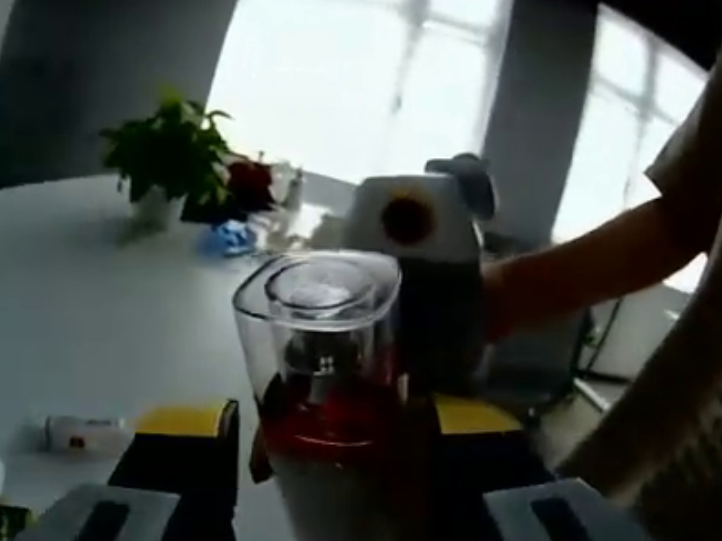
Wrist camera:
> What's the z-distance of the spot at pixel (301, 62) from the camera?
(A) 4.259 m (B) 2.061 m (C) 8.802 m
(B)
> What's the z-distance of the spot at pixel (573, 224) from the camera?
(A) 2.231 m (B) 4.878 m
(A)
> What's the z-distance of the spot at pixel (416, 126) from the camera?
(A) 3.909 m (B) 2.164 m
(B)
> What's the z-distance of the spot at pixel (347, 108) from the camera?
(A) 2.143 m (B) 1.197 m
(A)
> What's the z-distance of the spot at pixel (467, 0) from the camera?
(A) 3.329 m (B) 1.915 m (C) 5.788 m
(B)
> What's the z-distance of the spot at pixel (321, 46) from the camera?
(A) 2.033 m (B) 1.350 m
(A)
